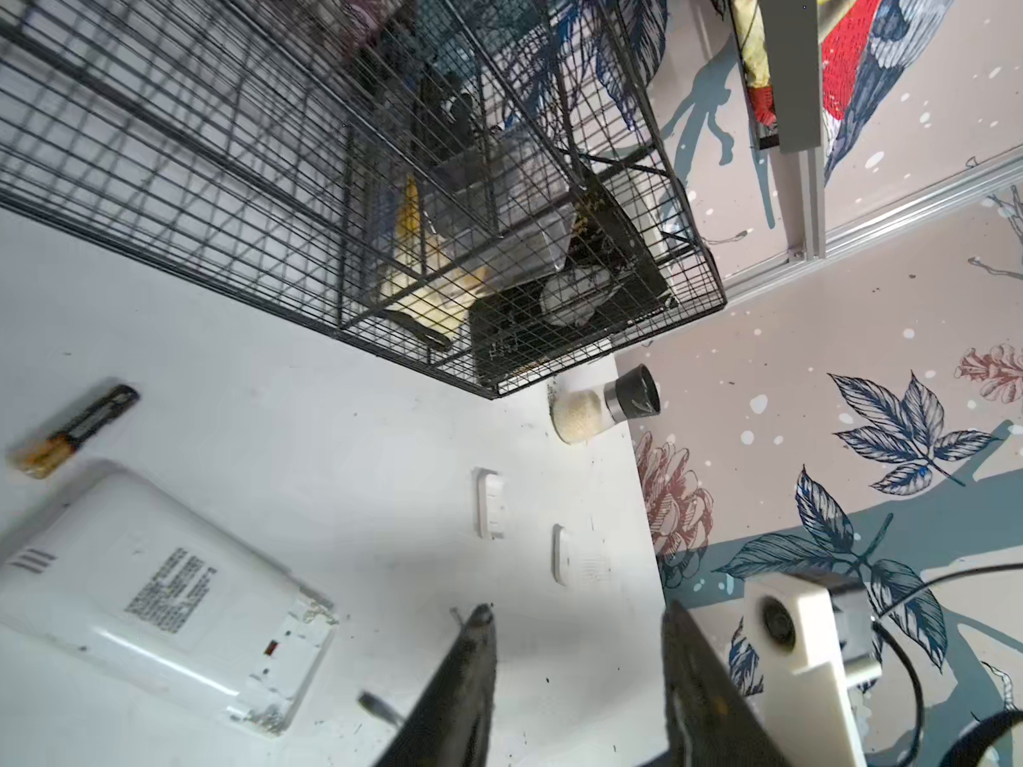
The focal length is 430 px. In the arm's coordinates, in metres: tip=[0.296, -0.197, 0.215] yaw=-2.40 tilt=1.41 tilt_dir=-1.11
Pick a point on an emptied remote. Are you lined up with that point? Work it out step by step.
Emptied remote: at (150, 597)
Where the gripper would land, going straight down: (110, 721)
Gap right in the picture ~ -0.016 m (measured parallel to the ground, though from here the point appears right of the landing spot)
Gap up in the picture ~ 0.035 m
Picture right, in the arm's axes = (cos(yaw), sin(yaw)) = (cos(-2.40), sin(-2.40)) = (-0.737, -0.675)
Picture up, in the arm's axes = (-sin(yaw), cos(yaw)) = (0.675, -0.737)
Move = gap right * picture right + gap up * picture up = -0.016 * (-0.737, -0.675) + 0.035 * (0.675, -0.737) = (0.035, -0.015) m
New position = tip + move = (0.296, -0.197) + (0.035, -0.015) = (0.331, -0.212) m
Distance to move = sqrt(0.035**2 + (-0.015)**2) = 0.038 m
Lined up (within 0.02 m)? 0.038 >= 0.02, so no
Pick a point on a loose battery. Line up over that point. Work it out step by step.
Loose battery: at (73, 429)
Where the gripper would land, going straight down: (110, 721)
Gap right in the picture ~ -0.070 m
Gap up in the picture ~ 0.080 m
Picture right, in the arm's axes = (cos(yaw), sin(yaw)) = (cos(-2.40), sin(-2.40)) = (-0.737, -0.675)
Picture up, in the arm's axes = (-sin(yaw), cos(yaw)) = (0.675, -0.737)
Move = gap right * picture right + gap up * picture up = -0.070 * (-0.737, -0.675) + 0.080 * (0.675, -0.737) = (0.106, -0.012) m
New position = tip + move = (0.296, -0.197) + (0.106, -0.012) = (0.402, -0.209) m
Distance to move = sqrt(0.106**2 + (-0.012)**2) = 0.107 m
Lined up to begin with (within 0.02 m)? 0.107 >= 0.02, so no
